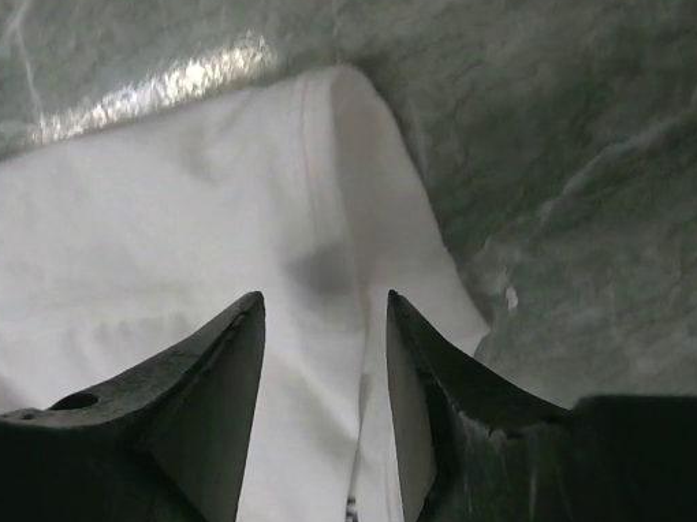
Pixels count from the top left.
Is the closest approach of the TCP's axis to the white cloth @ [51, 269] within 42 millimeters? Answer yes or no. no
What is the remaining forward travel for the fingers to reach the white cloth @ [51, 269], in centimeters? 3.3 centimeters
